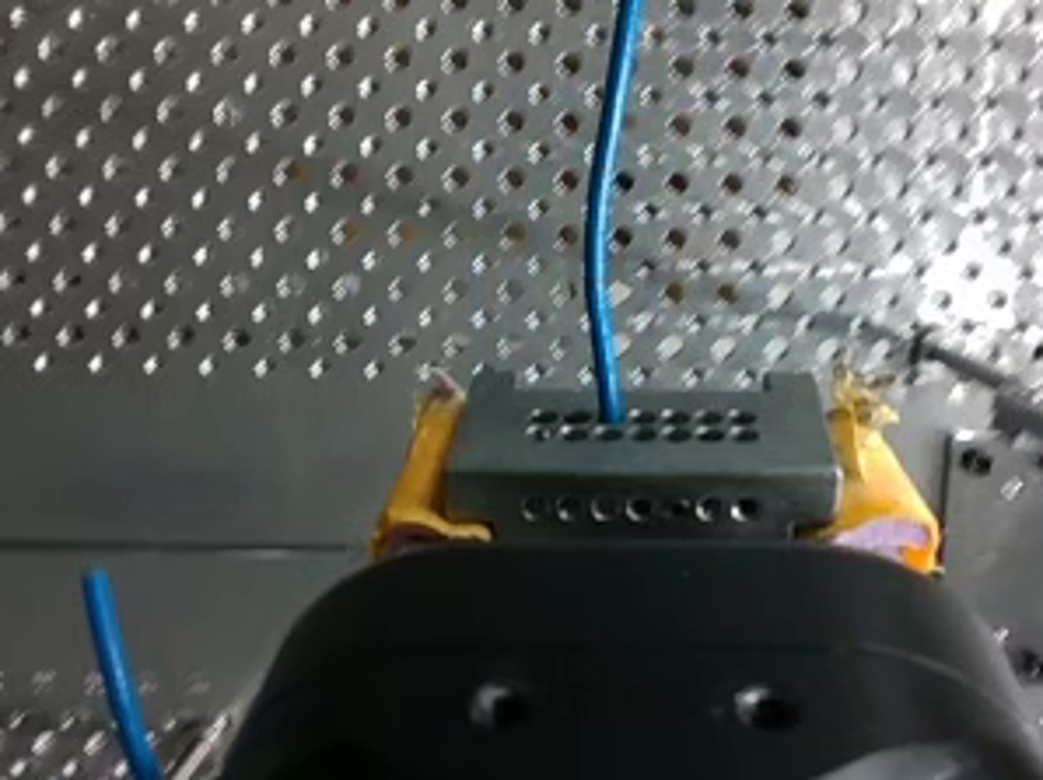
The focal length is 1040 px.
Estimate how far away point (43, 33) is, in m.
0.37
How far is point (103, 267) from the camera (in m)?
0.38
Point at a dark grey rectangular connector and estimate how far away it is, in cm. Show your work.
Pixel: (715, 463)
Edges: (449, 456), (831, 456)
Size in pixels = 831 - 449 = 382 px
Real size ~ 4.4 cm
Depth = focal length * real size / size in pixels = 1040 * 4.4 / 382 = 12.0 cm
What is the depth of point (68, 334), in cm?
38.8
